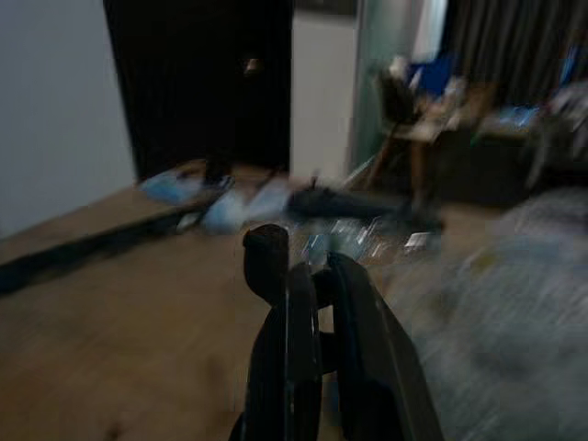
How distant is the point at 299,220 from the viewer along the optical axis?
0.496 m

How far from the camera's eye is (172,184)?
583mm

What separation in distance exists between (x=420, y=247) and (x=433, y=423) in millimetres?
334

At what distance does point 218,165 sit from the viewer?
0.615 metres

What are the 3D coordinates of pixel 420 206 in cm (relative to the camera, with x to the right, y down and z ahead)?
(15.1, -1.2, 45.0)

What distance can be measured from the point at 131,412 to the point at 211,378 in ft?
0.176

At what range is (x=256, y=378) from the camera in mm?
72

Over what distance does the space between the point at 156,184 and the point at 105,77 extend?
38.3 centimetres

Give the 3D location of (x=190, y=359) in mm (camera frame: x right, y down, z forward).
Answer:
(-78, 108, 283)

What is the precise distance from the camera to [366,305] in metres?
0.080

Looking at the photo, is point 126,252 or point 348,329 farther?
point 126,252

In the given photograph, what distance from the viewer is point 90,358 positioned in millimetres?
284

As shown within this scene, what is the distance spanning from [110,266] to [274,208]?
213 millimetres

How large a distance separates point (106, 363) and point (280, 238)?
229 mm

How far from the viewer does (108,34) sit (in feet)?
2.573

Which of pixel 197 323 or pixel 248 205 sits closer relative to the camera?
pixel 197 323

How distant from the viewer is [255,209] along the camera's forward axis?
0.501 meters

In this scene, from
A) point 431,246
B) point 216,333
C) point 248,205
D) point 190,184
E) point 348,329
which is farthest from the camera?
point 190,184

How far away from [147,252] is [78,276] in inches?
2.82

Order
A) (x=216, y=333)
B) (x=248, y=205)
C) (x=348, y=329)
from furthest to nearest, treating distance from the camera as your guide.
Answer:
(x=248, y=205) > (x=216, y=333) > (x=348, y=329)

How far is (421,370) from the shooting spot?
7.3cm

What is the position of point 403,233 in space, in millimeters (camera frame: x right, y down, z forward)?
(116, 19, 399)
